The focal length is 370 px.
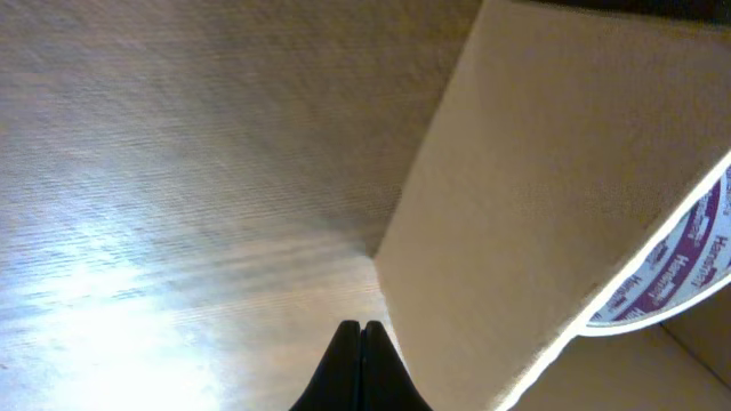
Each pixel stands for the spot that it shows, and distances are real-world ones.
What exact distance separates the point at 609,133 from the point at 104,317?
227 millimetres

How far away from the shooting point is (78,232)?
15.6cm

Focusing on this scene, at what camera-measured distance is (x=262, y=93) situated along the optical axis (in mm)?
139

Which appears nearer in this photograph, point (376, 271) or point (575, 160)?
point (575, 160)

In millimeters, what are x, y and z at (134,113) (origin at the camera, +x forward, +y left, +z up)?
(134, 85, 34)

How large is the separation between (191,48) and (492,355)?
139 millimetres

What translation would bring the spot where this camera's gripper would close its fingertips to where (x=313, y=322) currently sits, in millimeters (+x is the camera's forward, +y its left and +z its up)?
(125, 31, -35)

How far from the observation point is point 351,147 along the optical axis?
16.0cm

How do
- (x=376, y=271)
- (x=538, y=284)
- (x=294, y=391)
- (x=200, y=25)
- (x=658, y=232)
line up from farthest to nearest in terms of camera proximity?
(x=294, y=391) → (x=376, y=271) → (x=200, y=25) → (x=538, y=284) → (x=658, y=232)

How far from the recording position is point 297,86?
14.0 centimetres

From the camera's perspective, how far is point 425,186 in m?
0.158

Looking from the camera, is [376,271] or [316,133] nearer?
[316,133]

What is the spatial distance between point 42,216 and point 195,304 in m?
0.077

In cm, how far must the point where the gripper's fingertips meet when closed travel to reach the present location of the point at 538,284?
4.8

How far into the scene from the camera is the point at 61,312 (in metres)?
0.178

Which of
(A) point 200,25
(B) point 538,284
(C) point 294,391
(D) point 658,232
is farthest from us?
(C) point 294,391

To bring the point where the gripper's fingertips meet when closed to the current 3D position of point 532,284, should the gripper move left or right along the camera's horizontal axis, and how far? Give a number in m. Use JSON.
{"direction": "right", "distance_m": 0.046}

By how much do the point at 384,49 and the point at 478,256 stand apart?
83 mm

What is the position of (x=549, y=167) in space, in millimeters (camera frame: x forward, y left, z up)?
(99, -49, 11)

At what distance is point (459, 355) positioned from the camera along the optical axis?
0.122 meters

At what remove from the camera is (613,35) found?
8.5 cm

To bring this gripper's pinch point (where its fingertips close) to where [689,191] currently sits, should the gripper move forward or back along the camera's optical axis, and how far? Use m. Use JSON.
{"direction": "back", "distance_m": 0.025}

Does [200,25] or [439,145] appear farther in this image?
[439,145]

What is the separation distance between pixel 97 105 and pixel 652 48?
6.46 inches

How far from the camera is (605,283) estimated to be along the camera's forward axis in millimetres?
83

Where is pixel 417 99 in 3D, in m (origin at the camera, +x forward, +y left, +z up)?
(0.154, -0.021, 0.044)

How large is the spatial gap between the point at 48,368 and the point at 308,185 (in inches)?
6.99
